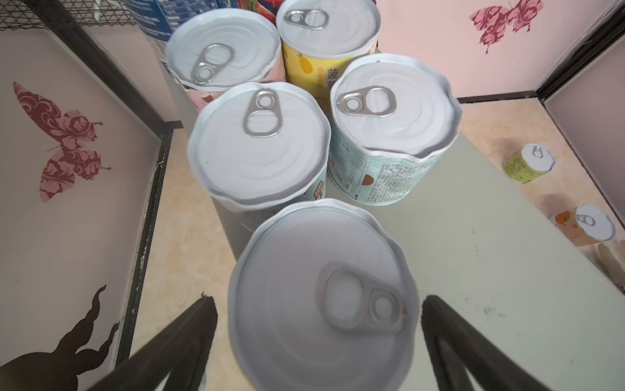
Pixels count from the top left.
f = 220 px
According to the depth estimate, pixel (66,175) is 39.9cm from the camera.
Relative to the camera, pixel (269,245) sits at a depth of 9.5cm.
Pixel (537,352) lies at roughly 12.9cm from the camera.
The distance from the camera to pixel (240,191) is 10.6cm.
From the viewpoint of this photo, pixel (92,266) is 43.3cm away.
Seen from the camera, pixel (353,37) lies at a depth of 15.2cm.
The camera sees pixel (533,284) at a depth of 14.3cm.
